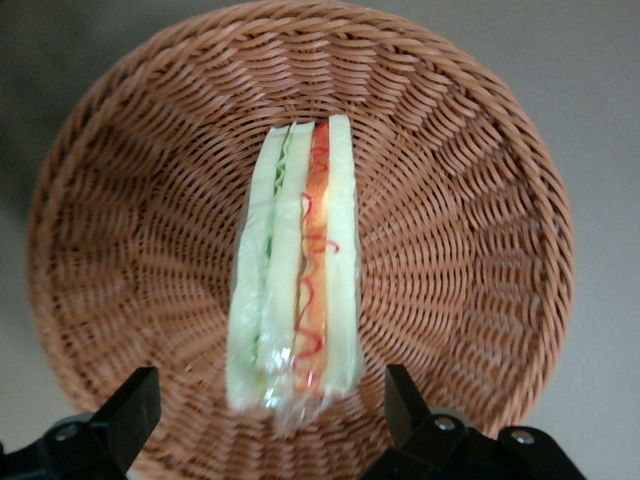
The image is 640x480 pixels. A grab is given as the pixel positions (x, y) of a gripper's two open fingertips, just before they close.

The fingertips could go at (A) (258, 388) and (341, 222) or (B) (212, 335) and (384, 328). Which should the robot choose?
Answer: B

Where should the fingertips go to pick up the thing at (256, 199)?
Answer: [[204, 279], [389, 337]]

